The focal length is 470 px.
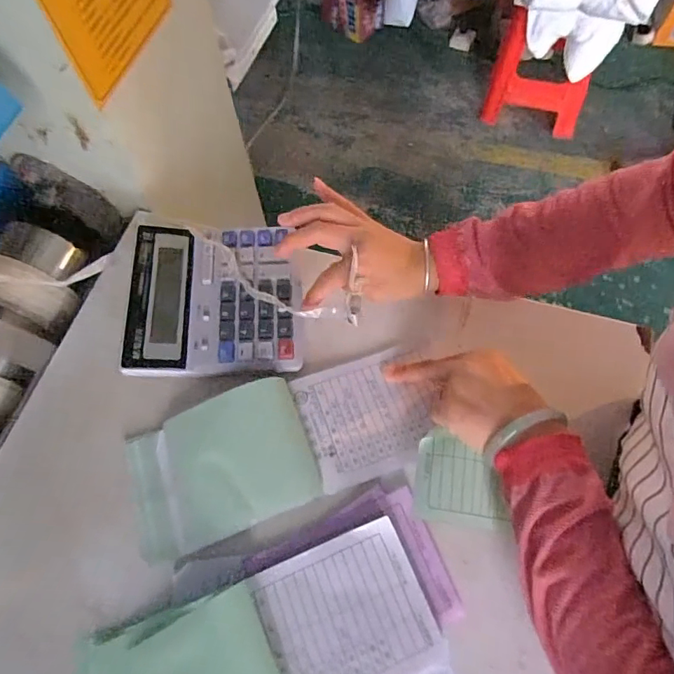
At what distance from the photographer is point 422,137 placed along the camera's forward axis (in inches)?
68.10

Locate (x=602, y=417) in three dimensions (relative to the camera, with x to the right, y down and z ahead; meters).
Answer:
(0.239, 0.073, 0.425)

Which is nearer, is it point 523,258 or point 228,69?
point 523,258

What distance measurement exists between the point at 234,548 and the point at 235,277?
0.24 m

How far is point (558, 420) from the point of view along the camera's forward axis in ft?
1.10

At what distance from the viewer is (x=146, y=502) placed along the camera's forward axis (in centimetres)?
39.8

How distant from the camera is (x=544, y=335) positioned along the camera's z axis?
1.534ft

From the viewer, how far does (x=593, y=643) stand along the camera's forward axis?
27.2cm

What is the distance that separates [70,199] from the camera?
51.5cm

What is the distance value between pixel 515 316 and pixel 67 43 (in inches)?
17.89

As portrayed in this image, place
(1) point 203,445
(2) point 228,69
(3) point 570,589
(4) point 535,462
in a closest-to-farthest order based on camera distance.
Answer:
1. (3) point 570,589
2. (4) point 535,462
3. (1) point 203,445
4. (2) point 228,69

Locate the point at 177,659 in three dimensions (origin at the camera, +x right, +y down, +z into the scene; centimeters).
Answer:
(-11.3, 22.9, 33.3)

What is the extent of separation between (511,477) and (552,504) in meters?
0.03

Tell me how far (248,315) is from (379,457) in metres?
0.17

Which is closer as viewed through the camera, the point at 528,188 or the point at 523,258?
the point at 523,258

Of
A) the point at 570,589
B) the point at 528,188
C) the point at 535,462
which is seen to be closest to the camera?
the point at 570,589

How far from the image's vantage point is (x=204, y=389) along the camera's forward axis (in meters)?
0.43

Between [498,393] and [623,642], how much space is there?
0.16 meters

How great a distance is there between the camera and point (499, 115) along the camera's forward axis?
68.48 inches

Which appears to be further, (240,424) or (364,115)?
(364,115)

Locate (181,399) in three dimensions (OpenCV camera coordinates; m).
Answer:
(-0.141, 0.057, 0.426)

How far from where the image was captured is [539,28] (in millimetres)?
1439

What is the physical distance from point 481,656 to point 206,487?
24.6 cm
